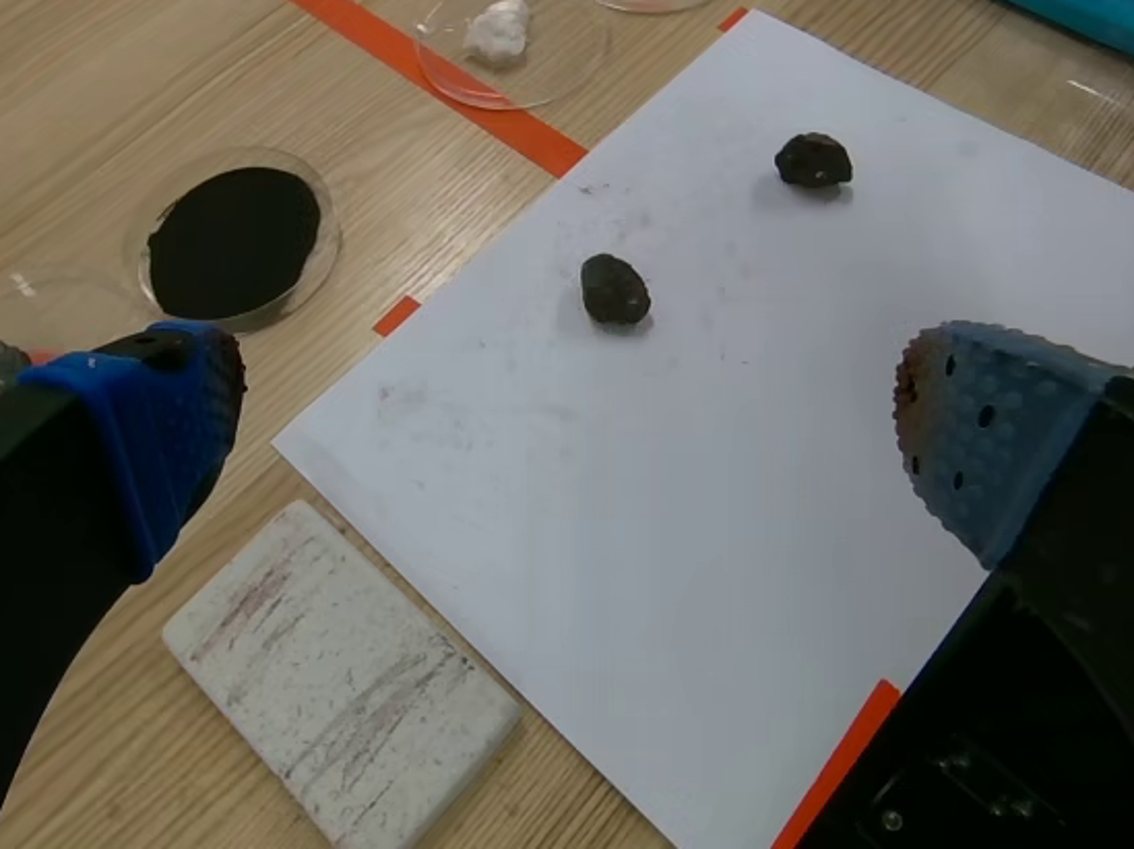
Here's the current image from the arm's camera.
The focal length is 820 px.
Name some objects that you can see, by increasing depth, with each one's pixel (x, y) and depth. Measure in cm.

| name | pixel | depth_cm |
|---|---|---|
| dark rock | [614, 292] | 30.5 |
| dark rock | [810, 160] | 32.6 |
| black powder | [238, 240] | 34.6 |
| clear petri dish | [236, 240] | 34.6 |

